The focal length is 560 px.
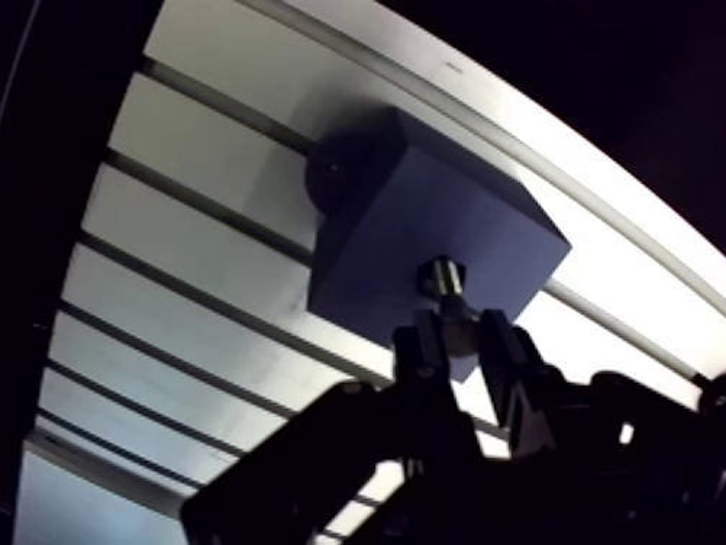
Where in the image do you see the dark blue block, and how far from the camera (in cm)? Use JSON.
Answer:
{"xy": [380, 218], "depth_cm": 19.4}

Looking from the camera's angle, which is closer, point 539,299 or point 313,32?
point 313,32

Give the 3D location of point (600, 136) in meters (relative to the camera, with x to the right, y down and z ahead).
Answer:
(0.117, -0.067, 0.251)

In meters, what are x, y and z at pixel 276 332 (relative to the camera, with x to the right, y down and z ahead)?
(-0.048, 0.033, 0.306)

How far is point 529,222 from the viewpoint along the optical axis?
19.6 centimetres

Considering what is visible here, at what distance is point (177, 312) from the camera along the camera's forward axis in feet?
0.964

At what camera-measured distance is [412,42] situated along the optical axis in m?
0.231

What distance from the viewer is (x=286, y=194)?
263 mm

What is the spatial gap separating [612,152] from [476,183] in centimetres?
11.3

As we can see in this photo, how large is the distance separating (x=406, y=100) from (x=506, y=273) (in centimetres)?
9.3

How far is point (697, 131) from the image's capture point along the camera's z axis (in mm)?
248

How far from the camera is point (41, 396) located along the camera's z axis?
326mm

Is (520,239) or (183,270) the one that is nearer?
(520,239)

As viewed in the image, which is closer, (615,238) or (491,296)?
(491,296)

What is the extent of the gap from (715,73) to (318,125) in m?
0.206

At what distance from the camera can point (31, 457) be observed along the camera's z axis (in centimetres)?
33.6

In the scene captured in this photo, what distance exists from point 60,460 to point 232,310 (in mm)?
191

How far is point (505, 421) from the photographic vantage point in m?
0.146
